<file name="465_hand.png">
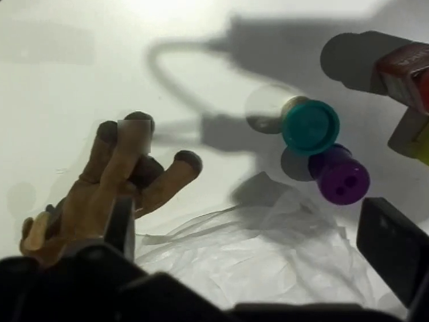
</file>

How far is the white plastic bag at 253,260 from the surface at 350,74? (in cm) Just about 23cm.
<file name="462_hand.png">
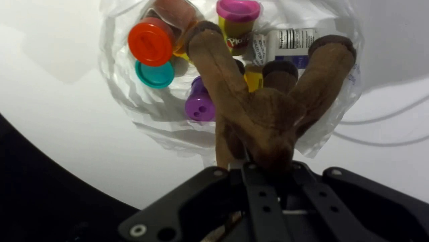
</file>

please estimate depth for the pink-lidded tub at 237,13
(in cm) About 28cm.
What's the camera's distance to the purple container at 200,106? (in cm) Estimated at 34cm.
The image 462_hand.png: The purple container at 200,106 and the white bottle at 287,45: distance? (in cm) That's roughly 14cm.
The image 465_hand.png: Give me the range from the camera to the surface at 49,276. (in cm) Maybe 11cm.
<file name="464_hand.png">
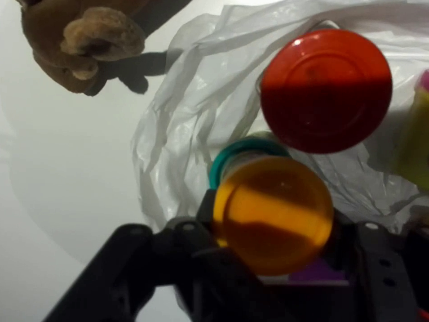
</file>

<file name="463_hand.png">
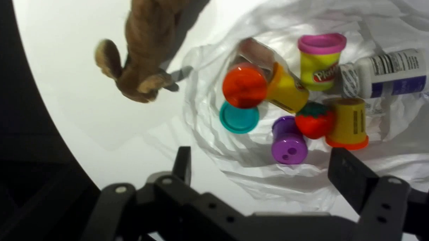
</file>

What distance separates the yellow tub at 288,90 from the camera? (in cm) Close to 31cm.
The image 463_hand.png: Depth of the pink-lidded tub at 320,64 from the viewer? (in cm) It's 29cm away.
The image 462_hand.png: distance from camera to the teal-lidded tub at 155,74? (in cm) Roughly 32cm.
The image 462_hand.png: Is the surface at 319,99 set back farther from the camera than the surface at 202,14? No.
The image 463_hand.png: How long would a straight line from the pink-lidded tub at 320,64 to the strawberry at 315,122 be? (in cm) I'd say 7cm.
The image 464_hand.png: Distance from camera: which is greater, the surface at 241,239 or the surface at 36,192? The surface at 36,192 sits farther back.
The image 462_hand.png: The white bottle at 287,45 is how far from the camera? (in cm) Maybe 29cm.
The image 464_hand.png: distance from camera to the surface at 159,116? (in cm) 20cm.
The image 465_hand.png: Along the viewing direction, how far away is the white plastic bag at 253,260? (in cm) I'd estimate 50cm.
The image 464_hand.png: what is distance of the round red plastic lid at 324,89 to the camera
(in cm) 12cm or so.
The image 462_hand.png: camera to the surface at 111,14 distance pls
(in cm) Looks like 29cm.
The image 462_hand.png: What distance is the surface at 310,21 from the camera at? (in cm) 28cm.
